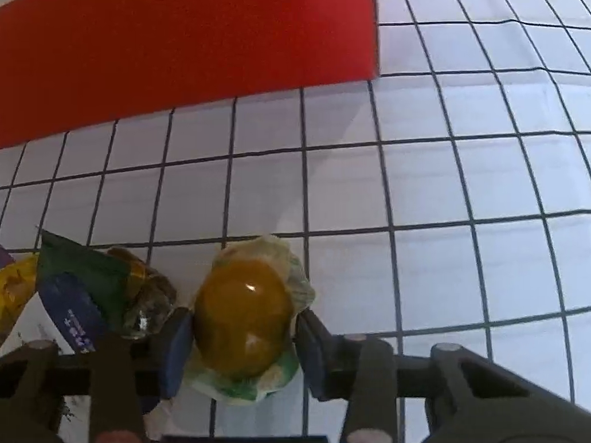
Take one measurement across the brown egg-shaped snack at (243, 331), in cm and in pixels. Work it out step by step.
Real size ≈ 3.8 cm
Opposite edges: (243, 259), (243, 378)
Size in pixels = 378 - 259 = 119 px
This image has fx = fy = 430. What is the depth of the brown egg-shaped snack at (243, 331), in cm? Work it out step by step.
Distance = focal length × real size / size in pixels = 430 × 3.8 / 119 = 13.7 cm
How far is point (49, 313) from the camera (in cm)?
15.0
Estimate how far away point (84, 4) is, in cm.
16.7
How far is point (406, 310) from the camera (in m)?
0.165
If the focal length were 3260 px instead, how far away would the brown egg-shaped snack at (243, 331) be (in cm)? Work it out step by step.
Distance = focal length × real size / size in pixels = 3260 × 3.8 / 119 = 104.1 cm
